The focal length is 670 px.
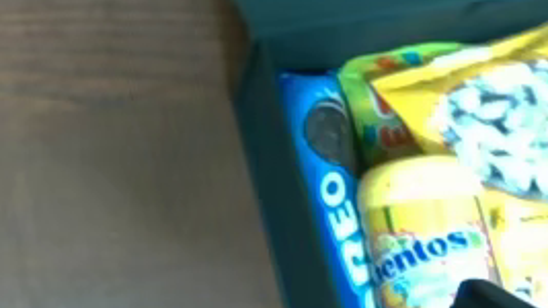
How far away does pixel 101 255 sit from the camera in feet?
1.208

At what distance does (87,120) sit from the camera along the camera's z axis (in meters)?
0.390

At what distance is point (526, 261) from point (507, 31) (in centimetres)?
13.4

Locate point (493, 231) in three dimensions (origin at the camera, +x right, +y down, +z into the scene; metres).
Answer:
(0.102, 0.035, 0.354)

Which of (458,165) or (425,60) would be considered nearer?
(458,165)

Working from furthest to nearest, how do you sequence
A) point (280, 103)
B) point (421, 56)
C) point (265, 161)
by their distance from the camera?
point (421, 56), point (265, 161), point (280, 103)

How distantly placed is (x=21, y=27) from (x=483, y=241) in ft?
0.934

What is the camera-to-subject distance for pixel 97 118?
0.391 metres

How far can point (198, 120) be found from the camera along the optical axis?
0.404 m

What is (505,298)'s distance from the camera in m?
0.094

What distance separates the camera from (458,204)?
32.8cm

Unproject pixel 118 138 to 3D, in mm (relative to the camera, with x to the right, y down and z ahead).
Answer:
(-93, -9, 391)

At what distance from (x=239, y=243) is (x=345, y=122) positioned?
0.090m

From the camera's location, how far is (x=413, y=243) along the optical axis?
320 millimetres

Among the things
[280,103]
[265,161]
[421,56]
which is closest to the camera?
[280,103]

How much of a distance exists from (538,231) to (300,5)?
15.8cm

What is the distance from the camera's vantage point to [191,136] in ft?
1.315

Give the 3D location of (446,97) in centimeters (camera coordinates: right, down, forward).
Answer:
(8.9, -3.1, 38.0)

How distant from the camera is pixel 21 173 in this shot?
1.219ft

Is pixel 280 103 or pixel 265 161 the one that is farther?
pixel 265 161

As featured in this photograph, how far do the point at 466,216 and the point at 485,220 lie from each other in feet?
0.034

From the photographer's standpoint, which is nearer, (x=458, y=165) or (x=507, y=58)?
(x=458, y=165)

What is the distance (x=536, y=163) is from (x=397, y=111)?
0.230 ft
